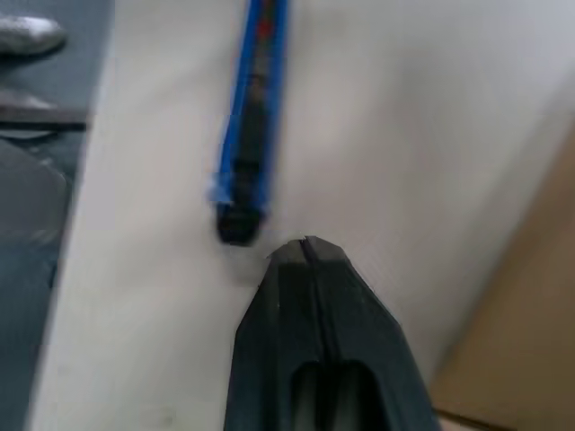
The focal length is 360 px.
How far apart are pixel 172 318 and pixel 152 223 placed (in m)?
0.029

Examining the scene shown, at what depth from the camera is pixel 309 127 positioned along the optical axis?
12.5cm

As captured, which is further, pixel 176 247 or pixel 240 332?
pixel 176 247

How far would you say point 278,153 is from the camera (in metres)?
0.120

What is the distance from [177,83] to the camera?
124mm

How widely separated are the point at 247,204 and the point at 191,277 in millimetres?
28

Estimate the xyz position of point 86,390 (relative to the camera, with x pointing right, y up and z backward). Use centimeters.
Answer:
(-5.1, -4.6, -9.2)

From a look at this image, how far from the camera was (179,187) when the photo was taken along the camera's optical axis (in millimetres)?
112

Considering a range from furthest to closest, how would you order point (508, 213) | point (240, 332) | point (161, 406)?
point (508, 213)
point (161, 406)
point (240, 332)

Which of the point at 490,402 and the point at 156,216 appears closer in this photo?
the point at 490,402

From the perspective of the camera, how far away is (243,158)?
0.339ft

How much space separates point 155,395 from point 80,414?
0.062ft

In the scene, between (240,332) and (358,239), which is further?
(358,239)

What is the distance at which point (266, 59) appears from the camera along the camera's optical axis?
11.8 cm

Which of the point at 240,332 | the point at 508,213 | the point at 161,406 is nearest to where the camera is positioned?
the point at 240,332

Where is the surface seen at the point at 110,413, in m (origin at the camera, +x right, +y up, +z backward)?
(-0.045, -0.052, -0.092)

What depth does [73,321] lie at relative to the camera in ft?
0.318

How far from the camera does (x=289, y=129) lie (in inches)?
4.86

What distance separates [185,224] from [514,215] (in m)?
0.116

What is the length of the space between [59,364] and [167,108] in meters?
0.083

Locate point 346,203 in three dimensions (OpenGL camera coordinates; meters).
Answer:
(0.021, 0.004, -0.119)

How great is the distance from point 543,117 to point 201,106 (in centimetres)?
14.3

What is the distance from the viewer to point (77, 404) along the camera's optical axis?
91 millimetres
